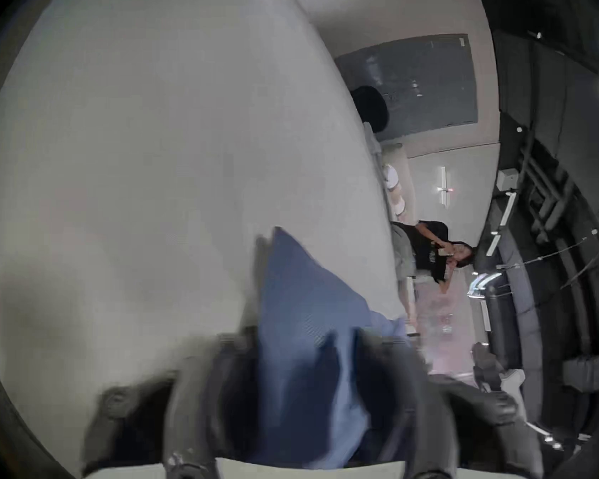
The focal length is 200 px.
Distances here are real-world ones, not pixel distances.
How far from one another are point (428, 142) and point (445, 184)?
1005 millimetres

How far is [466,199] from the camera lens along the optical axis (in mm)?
3154

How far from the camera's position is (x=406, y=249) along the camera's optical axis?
1.216 metres

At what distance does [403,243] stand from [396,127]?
2195 millimetres

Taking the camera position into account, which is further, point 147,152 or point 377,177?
point 377,177

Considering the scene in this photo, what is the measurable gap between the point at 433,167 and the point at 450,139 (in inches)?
23.64

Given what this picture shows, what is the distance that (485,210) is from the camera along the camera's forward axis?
3180 millimetres

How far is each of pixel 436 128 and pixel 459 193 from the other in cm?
159.4

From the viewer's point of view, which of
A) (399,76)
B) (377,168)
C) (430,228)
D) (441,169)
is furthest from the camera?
(441,169)

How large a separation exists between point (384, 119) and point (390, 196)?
1.406 meters

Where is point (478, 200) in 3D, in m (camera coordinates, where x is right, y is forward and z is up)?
(3.727, 3.062, 0.871)

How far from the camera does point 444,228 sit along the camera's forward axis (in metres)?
1.378

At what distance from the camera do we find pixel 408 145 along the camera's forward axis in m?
2.653

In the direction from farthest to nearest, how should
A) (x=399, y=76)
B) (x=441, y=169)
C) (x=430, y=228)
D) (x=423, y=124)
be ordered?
(x=441, y=169) → (x=423, y=124) → (x=399, y=76) → (x=430, y=228)

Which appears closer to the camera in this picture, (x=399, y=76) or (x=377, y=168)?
(x=377, y=168)

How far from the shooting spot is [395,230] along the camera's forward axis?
4.473ft

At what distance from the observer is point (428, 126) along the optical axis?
2.290m

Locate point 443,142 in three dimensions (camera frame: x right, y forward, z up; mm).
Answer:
(2259, 2423, 1578)

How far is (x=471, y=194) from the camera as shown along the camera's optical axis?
301.9 cm

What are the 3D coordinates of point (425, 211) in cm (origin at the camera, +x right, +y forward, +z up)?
(264.3, 368.0, 60.5)

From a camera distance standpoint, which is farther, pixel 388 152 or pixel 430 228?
pixel 388 152

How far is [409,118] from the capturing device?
7.540ft

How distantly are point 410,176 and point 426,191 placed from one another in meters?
0.675
